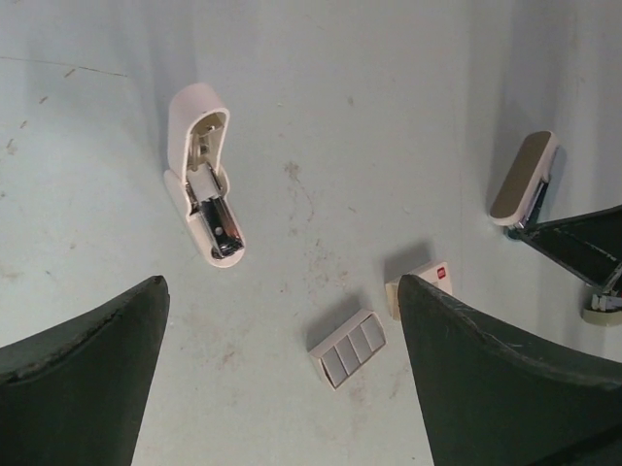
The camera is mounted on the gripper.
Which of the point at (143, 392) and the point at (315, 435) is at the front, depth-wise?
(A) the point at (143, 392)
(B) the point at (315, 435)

(A) the point at (143, 392)

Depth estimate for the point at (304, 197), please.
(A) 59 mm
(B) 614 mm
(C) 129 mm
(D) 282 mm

(D) 282 mm

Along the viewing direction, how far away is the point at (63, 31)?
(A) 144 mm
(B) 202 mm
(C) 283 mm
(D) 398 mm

(B) 202 mm

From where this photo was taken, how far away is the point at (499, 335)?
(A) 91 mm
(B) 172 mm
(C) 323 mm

(A) 91 mm

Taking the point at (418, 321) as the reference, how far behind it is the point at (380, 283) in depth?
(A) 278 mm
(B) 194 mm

(B) 194 mm

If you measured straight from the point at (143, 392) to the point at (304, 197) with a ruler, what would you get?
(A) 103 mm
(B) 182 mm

(B) 182 mm

